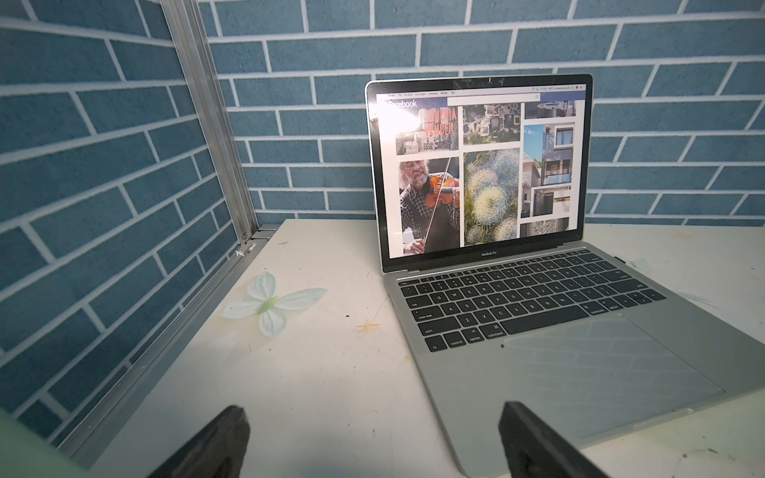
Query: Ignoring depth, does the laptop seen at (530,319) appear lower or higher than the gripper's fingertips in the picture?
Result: The laptop seen at (530,319) is higher in the picture.
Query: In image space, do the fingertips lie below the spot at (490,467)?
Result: No.
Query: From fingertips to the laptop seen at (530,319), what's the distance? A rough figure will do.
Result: 24 centimetres, roughly.
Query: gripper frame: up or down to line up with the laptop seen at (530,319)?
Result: The gripper should go down.
